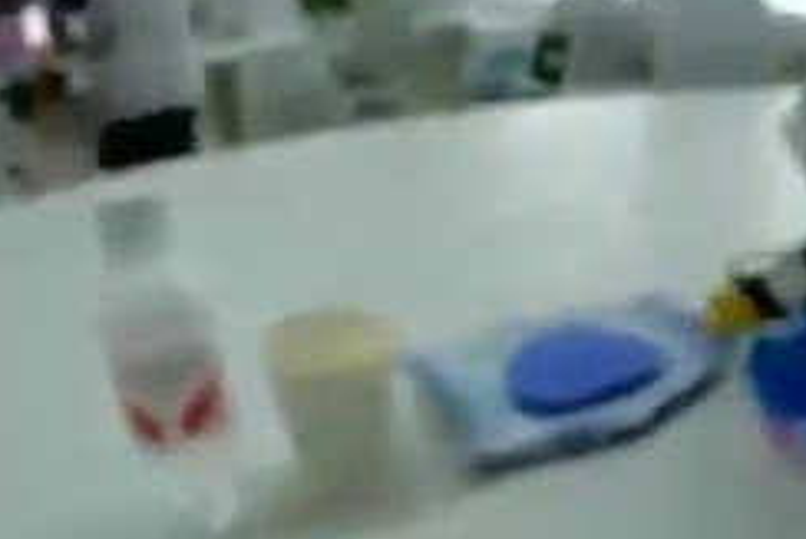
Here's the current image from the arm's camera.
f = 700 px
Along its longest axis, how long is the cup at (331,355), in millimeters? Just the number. 99
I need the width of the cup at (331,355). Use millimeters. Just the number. 58
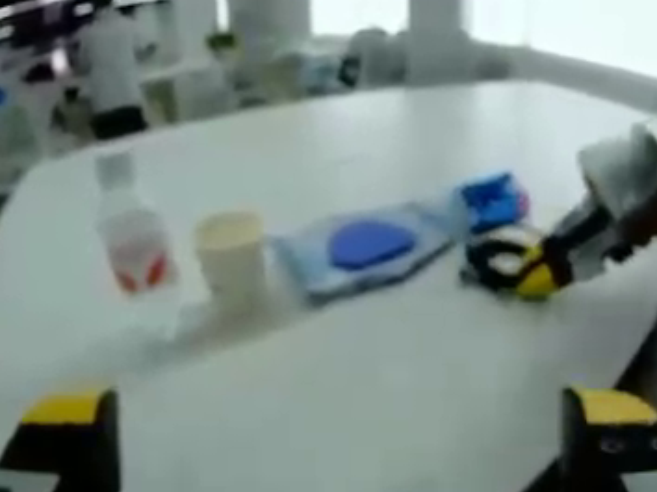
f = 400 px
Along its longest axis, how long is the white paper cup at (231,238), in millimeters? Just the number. 97
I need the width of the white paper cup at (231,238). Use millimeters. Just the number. 56
